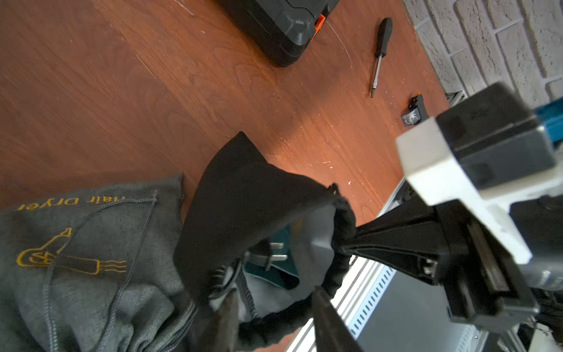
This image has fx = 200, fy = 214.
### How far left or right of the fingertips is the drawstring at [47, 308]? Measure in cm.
left by 16.0 cm

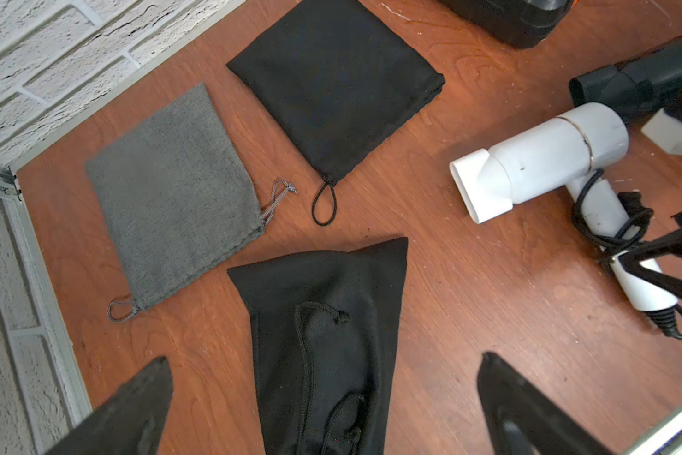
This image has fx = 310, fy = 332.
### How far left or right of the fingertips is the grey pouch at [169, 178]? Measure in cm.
left by 21.9 cm

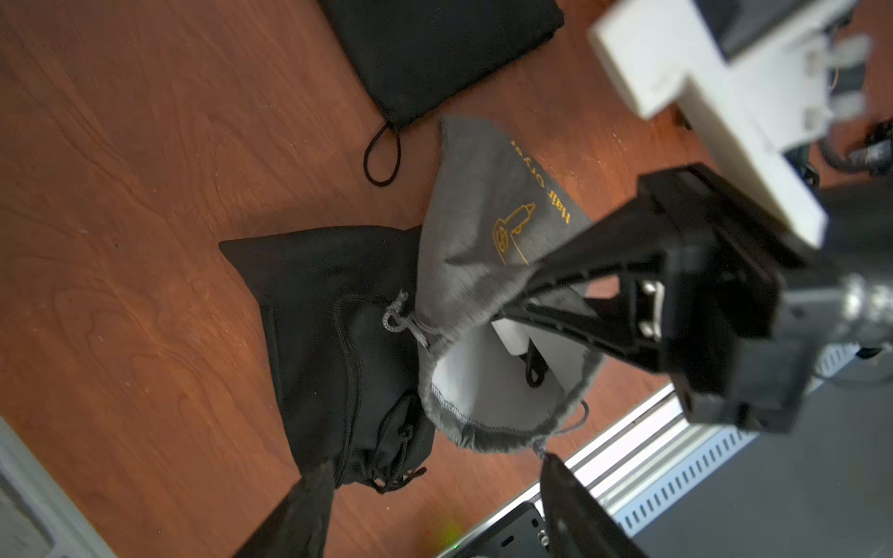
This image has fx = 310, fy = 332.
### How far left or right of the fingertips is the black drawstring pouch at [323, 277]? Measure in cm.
left by 9.7 cm

